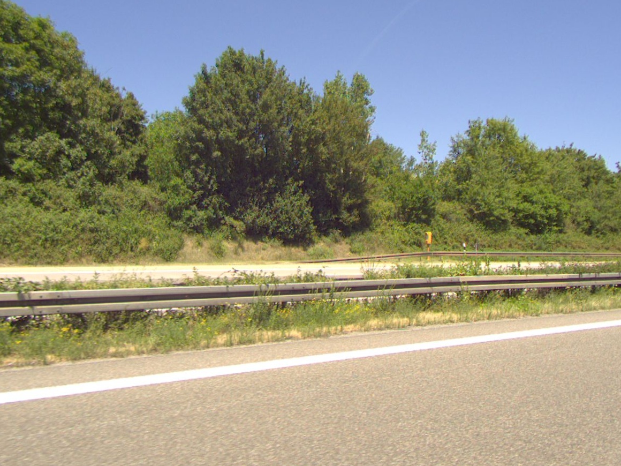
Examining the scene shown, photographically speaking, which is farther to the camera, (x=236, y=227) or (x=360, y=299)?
(x=236, y=227)

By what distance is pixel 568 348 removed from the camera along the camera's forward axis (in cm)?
731

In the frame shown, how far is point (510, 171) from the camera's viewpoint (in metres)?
50.6

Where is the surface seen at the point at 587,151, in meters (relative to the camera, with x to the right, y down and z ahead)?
(34.15, -9.72, 68.52)

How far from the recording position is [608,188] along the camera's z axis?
65581 mm

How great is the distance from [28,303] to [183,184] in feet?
90.4

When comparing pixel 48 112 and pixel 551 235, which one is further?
pixel 551 235

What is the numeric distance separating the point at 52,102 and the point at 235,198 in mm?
13018

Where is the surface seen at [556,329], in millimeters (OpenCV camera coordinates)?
(3907, 1476, 8801)

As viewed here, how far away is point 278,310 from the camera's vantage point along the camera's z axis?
8.55m

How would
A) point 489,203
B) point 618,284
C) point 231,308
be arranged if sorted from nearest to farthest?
point 231,308 → point 618,284 → point 489,203

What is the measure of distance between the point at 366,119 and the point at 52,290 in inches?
1340

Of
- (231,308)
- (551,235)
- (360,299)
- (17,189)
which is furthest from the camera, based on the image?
(551,235)

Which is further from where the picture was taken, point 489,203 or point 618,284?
point 489,203

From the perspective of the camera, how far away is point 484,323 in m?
9.02

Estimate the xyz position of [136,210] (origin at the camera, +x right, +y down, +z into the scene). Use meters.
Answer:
(-10.62, -1.33, 31.23)

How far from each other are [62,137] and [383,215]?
2458 centimetres

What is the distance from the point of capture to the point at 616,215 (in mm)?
61138

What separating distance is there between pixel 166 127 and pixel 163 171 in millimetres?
9404

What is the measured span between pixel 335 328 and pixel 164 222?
24652 mm

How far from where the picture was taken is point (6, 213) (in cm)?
2619

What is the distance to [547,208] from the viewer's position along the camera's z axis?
5198 cm

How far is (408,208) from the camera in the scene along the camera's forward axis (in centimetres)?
4411
